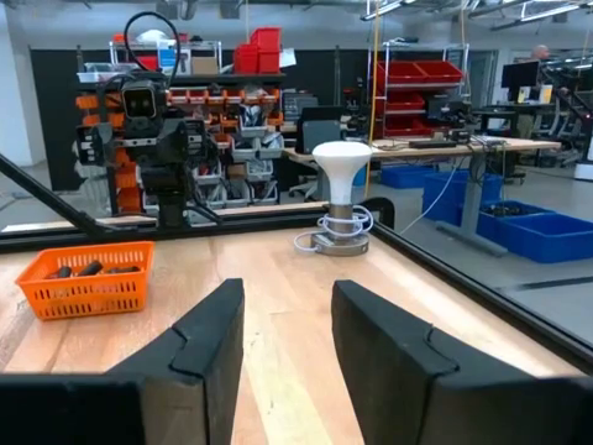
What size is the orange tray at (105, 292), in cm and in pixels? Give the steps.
Physical size ≈ 14.1 cm
Edge pixels: (20, 287), (148, 275)
Apparent size = √((148 - 20)² + (287 - 275)²) = 129 px
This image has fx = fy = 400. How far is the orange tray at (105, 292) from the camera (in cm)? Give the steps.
Distance = focal length × physical size / apparent size = 400 × 14.1 / 129 = 43.7 cm
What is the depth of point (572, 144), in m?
4.954
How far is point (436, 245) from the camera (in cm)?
292.0
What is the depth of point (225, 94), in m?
2.245
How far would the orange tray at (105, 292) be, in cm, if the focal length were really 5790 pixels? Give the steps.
Distance = focal length × physical size / apparent size = 5790 × 14.1 / 129 = 632.9 cm
